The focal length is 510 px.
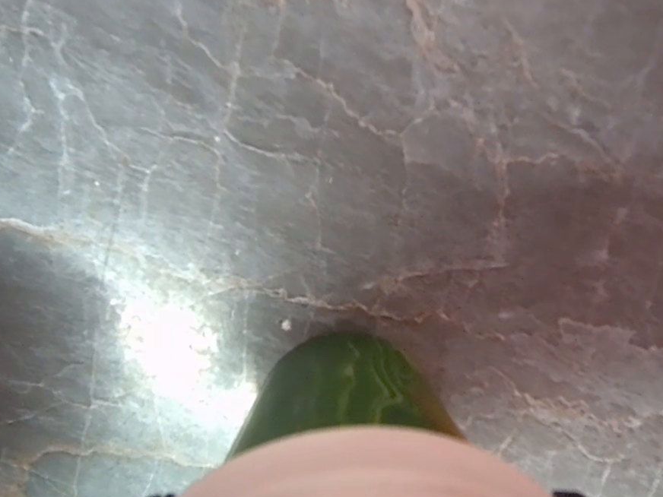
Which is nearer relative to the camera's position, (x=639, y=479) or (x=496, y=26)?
(x=496, y=26)

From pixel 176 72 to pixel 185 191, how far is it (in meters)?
0.03

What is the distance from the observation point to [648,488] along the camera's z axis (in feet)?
0.46

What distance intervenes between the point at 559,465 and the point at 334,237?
0.284ft

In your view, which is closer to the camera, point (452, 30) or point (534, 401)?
point (452, 30)

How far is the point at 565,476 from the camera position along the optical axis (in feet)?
0.46

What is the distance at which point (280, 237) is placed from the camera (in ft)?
0.41

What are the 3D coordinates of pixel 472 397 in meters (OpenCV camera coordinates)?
(0.038, 0.037, 0.135)

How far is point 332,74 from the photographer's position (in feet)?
0.38

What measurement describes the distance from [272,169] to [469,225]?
0.161ft

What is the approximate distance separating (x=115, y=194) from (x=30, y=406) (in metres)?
0.06

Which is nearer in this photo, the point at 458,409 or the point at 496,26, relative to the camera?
the point at 496,26

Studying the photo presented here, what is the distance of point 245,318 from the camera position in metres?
0.13

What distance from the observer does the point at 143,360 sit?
132 mm

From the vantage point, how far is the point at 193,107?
0.385ft

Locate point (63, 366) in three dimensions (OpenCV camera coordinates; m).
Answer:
(-0.067, 0.027, 0.133)

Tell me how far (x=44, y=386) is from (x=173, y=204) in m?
0.06

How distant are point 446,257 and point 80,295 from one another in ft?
0.30

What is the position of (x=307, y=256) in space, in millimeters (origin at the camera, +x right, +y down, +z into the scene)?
(-5, 2, 126)

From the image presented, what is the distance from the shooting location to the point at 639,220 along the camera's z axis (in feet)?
0.40

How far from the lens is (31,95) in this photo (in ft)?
0.38
